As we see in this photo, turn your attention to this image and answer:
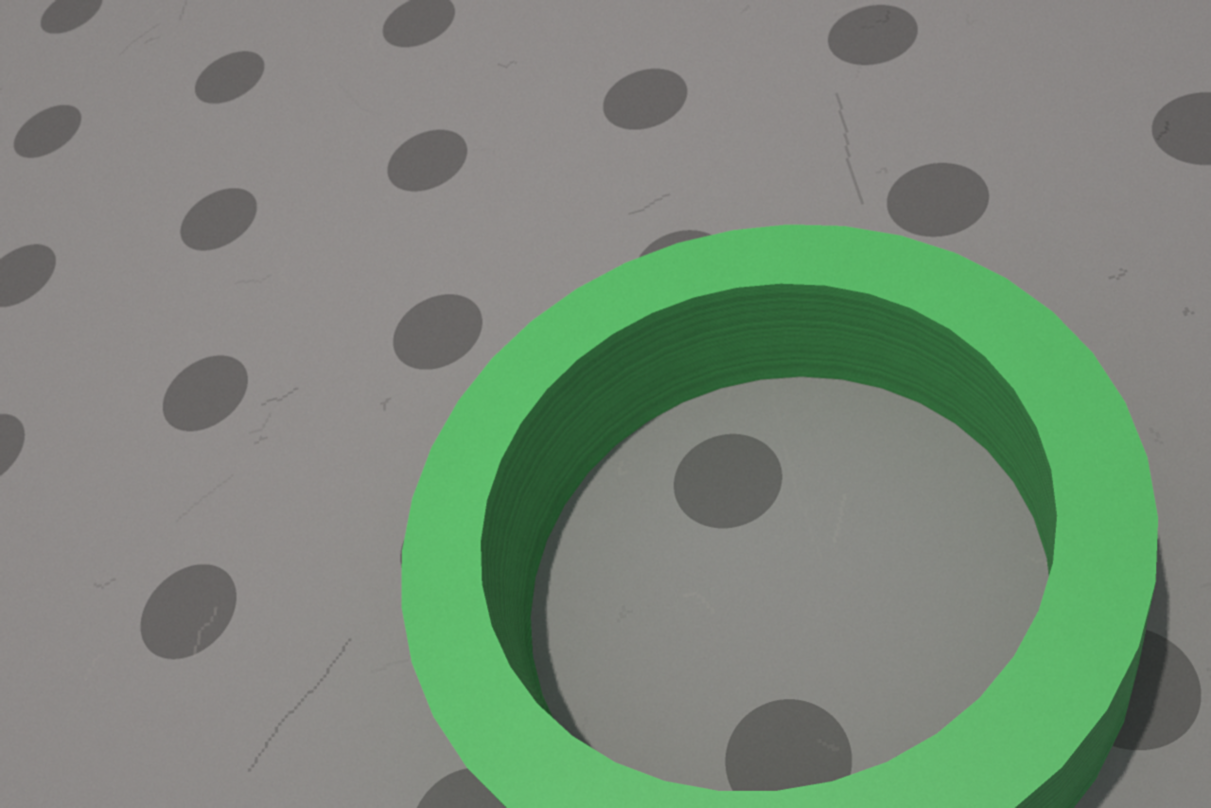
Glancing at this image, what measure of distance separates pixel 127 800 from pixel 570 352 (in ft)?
0.315

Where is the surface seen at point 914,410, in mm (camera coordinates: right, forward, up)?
(48, 203, -1)

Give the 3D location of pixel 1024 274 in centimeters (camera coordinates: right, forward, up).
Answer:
(6.8, 21.2, 2.1)

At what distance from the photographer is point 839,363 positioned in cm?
20.6

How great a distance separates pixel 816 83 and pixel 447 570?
0.126 metres

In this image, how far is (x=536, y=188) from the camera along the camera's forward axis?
25.2 cm

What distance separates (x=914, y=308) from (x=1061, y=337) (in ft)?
0.067

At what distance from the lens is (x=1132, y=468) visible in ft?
0.531

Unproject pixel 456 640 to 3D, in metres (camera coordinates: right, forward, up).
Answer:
(-0.020, 0.172, -0.031)

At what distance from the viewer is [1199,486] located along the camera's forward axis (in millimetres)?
184

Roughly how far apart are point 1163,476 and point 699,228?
0.090m

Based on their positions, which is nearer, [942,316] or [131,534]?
[942,316]

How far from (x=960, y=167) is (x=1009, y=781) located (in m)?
0.119

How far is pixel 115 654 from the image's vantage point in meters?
0.214

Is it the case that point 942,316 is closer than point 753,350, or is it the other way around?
point 942,316

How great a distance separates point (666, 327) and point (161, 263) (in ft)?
0.401

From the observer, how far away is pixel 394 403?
0.230m

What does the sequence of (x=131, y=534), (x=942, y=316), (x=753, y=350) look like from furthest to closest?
1. (x=131, y=534)
2. (x=753, y=350)
3. (x=942, y=316)

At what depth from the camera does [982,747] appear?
0.147m

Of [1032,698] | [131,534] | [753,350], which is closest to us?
[1032,698]

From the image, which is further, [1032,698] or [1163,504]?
[1163,504]

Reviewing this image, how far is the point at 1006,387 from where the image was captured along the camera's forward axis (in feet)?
0.574

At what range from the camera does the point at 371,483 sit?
0.221 metres
